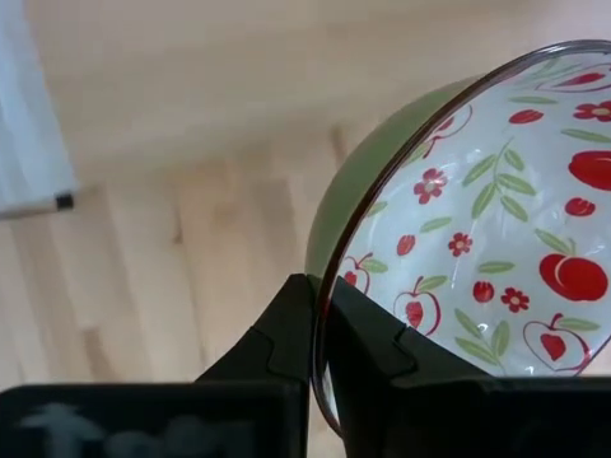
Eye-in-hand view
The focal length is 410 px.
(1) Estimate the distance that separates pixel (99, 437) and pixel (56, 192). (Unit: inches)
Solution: About 6.1 in, straight-line.
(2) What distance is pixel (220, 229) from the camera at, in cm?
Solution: Somewhere near 32.1 cm.
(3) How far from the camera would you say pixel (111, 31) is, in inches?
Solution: About 11.4 in.
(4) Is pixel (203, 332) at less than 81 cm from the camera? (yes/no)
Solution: yes
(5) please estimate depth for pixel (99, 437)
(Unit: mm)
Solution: The camera is 33 mm from pixel (99, 437).
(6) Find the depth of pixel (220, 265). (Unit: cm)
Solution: 32.4 cm, roughly.
